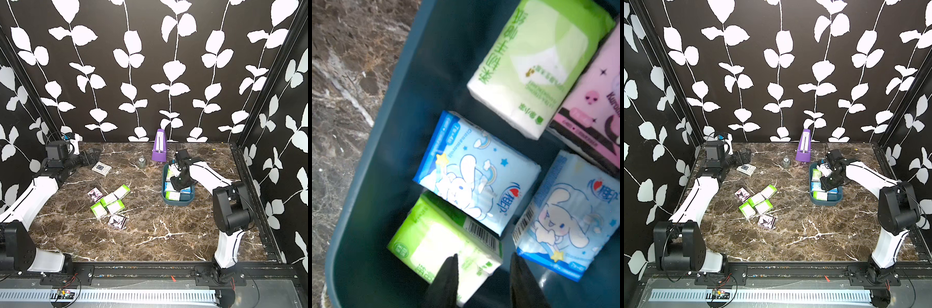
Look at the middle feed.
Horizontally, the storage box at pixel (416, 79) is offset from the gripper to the left.
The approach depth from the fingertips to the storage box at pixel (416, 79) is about 2.8 cm.
